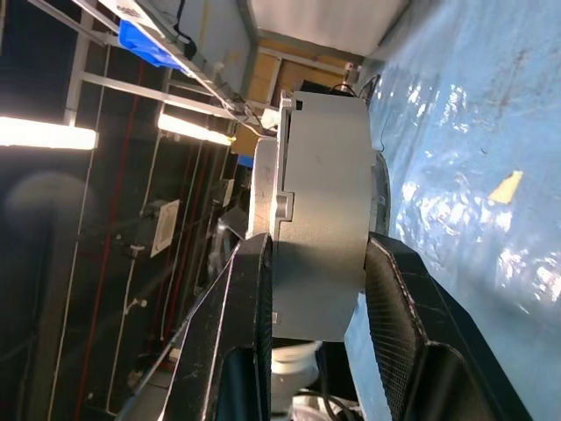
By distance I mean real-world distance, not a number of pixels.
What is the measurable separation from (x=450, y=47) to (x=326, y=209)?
45.1 cm

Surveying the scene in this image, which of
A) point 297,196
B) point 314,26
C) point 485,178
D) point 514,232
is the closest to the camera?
point 297,196

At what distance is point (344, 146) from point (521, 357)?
0.176m

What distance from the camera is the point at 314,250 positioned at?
0.093 m

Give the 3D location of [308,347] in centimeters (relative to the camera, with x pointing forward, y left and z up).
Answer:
(26.3, -2.3, -10.3)

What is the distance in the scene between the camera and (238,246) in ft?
0.286

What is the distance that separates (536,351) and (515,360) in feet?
0.051

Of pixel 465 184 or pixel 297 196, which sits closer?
pixel 297 196

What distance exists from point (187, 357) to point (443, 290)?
52mm

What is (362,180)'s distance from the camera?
0.310 ft

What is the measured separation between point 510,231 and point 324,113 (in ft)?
0.625

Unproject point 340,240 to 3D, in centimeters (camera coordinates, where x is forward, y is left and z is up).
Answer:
(9.3, -1.7, -0.7)

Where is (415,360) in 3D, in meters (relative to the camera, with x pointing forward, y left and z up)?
(0.062, -0.025, -0.027)

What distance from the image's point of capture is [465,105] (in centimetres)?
34.7

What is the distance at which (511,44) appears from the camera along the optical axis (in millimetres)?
294

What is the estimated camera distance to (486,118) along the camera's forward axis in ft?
0.978

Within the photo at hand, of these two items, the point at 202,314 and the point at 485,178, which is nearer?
the point at 202,314

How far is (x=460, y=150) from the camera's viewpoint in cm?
33.1

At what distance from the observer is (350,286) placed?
0.097 meters

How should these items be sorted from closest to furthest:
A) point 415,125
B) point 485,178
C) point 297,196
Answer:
point 297,196, point 485,178, point 415,125

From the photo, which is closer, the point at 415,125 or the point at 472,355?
the point at 472,355

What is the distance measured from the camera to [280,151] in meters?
0.097

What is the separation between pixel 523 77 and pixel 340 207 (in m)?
0.263
